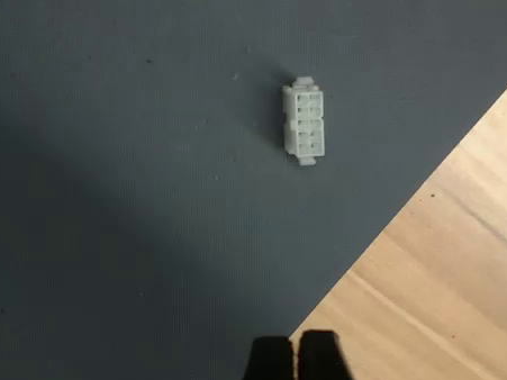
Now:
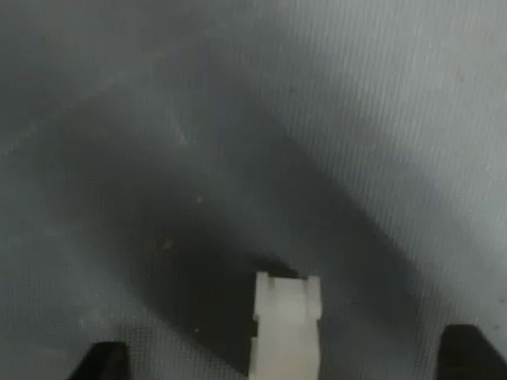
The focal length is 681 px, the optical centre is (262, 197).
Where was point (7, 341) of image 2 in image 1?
[155, 164]
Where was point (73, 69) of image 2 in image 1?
[186, 8]
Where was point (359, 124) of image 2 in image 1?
[324, 21]
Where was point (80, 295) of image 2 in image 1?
[193, 131]
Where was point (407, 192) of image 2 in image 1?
[351, 53]
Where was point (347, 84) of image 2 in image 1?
[317, 2]
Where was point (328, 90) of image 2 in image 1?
[308, 5]
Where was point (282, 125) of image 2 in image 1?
[288, 25]
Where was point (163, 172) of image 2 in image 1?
[232, 57]
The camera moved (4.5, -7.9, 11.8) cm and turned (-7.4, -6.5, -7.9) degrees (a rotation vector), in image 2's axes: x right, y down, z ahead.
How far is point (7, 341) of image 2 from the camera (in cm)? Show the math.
In image 1: (155, 164)
Lens distortion: small
Corrected for the turn = (155, 164) rotated by (7.4, 6.5, 7.9) degrees = (244, 67)
Parallax in y = 67 - 341 = -274 px
Pixels from centre = 67 - 197 = -130 px
Depth = (focal length · move down - pixels from centre · move ahead) / parallax = (681 · (-7.9) - (-130) · 11.8) / (-274) = (-5379.9 - (-1534)) / (-274) = -3845.9 / (-274) = 14.0 cm
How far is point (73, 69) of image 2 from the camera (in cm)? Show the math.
In image 1: (186, 8)
Lens distortion: small
Corrected for the turn = (186, 8) rotated by (7.4, 6.5, 7.9) degrees = (296, -93)
Parallax in x = 296 - 73 = 223 px
Pixels from centre = 296 - 262 = 34 px
Depth = (focal length · move right - pixels from centre · move ahead) / parallax = (681 · 4.5 - 34 · 11.8) / 223 = (3064.5 - 401.2) / 223 = 2663.3 / 223 = 11.9 cm
